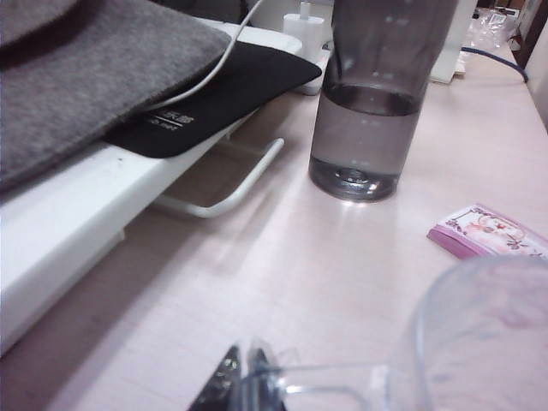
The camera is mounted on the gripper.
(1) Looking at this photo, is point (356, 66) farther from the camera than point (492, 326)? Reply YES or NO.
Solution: YES
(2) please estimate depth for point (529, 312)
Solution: 20.8cm
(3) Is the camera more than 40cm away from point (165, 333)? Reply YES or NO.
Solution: NO
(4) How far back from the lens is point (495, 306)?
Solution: 21.0cm
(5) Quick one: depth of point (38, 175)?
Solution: 17.6cm
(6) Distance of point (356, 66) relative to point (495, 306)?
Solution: 15.9cm
